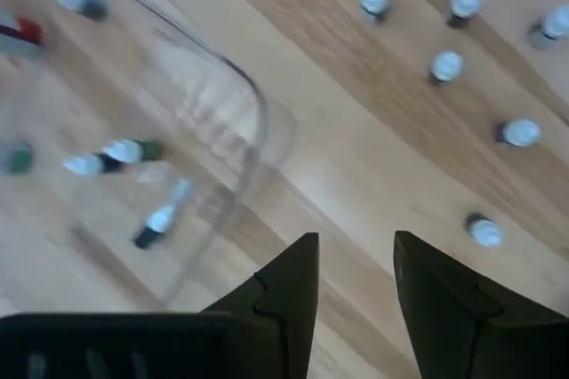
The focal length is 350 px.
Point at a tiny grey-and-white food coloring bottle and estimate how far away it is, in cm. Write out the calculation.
Pixel: (559, 23)
Edges: (549, 14), (563, 36)
Span in the image = √((563 − 549)² + (36 − 14)²) = 26 px
Physical span ≈ 1.8 cm
Depth = focal length × physical span ÷ span in the image = 350 × 1.8 ÷ 26 = 24.2 cm
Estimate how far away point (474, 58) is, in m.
0.266
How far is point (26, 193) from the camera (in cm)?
34.7
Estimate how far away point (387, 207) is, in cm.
28.8
